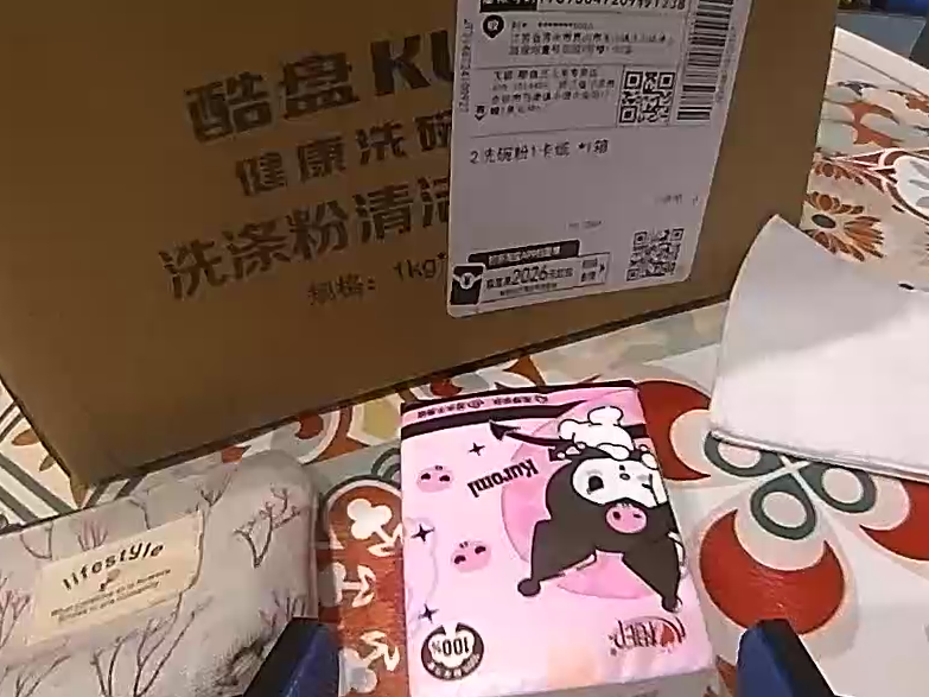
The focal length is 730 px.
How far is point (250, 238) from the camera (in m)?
0.146
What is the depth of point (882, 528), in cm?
16.2
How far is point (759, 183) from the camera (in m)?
0.192
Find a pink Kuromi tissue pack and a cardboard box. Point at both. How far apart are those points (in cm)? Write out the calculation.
Pink Kuromi tissue pack: pixel (555, 619), depth ≈ 11.7 cm
Cardboard box: pixel (94, 67), depth ≈ 10.5 cm
Offset across the image ≈ 13.1 cm
Depth offset = 11.7 - 10.5 = 1.2 cm
Distance = √(offset across the image² + depth offset²) = √(13.1² + 1.2²) = 13.2 cm
